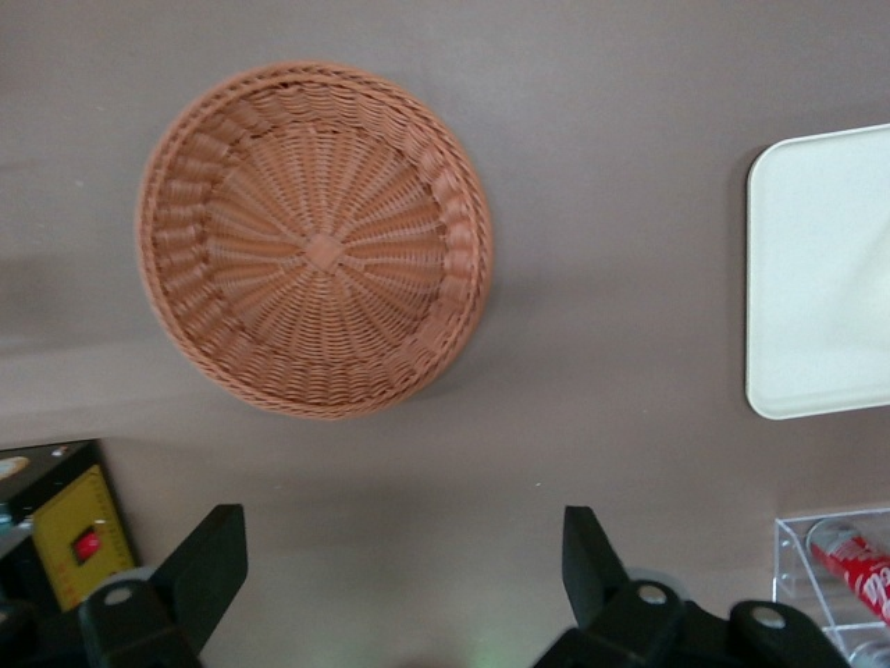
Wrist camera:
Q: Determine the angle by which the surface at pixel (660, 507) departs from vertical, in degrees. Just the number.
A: 90
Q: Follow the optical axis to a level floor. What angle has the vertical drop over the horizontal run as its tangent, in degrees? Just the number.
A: 74
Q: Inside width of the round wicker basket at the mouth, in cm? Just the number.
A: 27.4
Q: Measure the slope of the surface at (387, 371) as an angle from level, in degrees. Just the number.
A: 53
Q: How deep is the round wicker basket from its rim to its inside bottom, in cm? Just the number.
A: 4.8
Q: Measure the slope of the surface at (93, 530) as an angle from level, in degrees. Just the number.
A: 90
